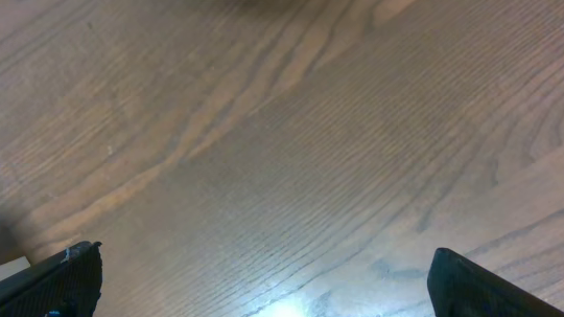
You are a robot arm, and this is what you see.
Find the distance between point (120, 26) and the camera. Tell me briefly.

About 33.8 cm from the camera.

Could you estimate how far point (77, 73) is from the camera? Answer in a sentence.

I'd estimate 34.2 cm.

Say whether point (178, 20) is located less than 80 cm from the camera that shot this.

Yes

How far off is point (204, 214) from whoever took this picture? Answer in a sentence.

It's roughly 33.6 cm from the lens.

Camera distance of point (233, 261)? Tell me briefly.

Maybe 33.5 cm.

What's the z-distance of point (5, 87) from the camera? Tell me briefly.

34.8 cm from the camera.

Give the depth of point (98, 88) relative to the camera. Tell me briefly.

Depth: 34.1 cm.

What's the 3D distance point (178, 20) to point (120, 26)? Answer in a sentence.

That's roughly 6.3 cm.

